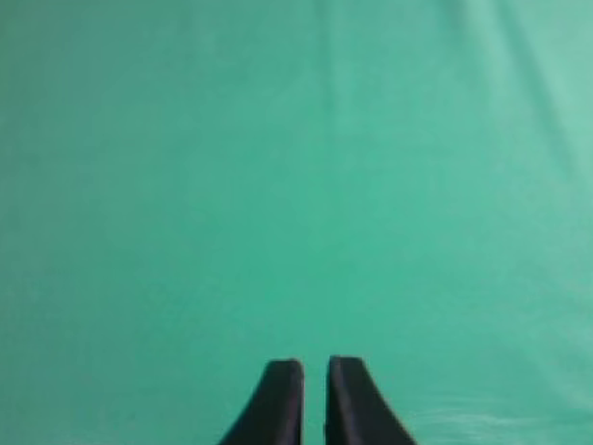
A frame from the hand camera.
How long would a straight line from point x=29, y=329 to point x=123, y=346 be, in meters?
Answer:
Point x=123, y=346 lies at a distance from point x=29, y=329 of about 0.045 meters.
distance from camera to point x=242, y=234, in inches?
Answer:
The camera is separated from point x=242, y=234 by 13.9 inches.
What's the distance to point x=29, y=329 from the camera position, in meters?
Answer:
The z-distance from the camera to point x=29, y=329 is 0.323 meters.
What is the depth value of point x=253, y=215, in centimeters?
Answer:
Point x=253, y=215 has a depth from the camera of 35.7 centimeters.
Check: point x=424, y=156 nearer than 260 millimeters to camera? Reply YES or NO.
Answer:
NO.
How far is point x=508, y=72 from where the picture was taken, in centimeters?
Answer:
Point x=508, y=72 has a depth from the camera of 41.0 centimeters.
